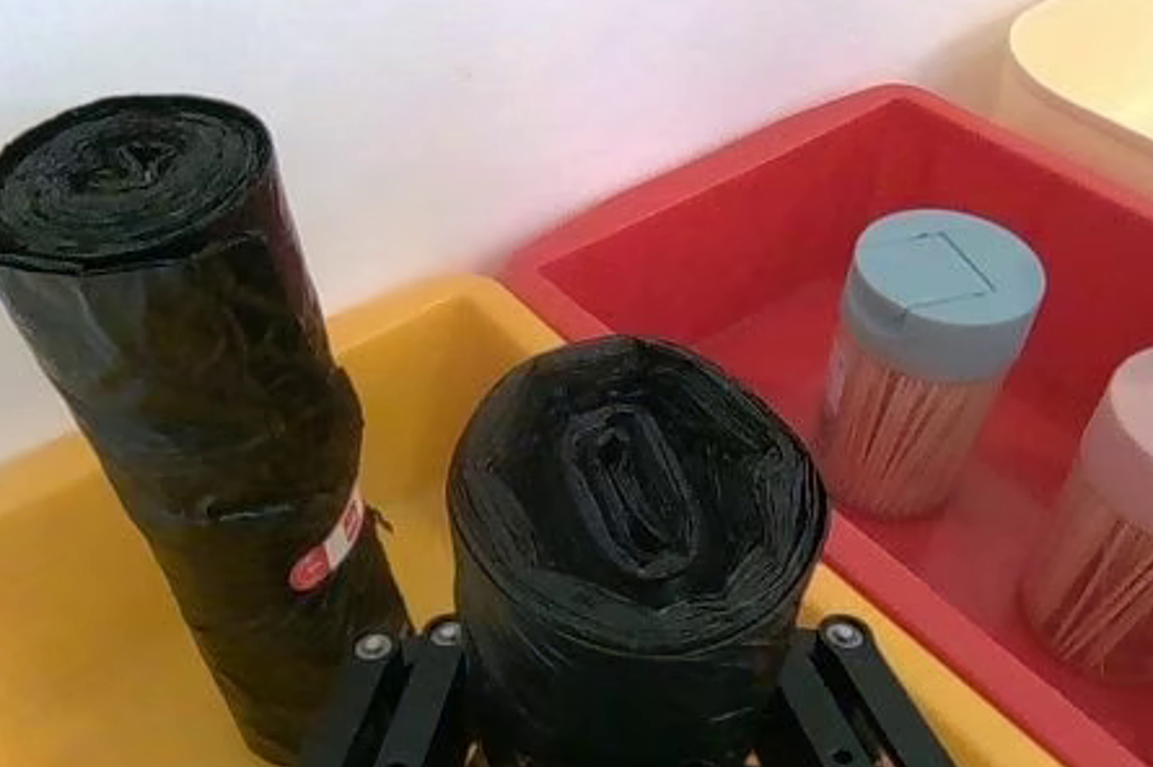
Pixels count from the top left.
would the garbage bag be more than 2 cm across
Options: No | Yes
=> Yes
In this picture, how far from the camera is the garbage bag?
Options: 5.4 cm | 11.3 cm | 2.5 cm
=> 11.3 cm
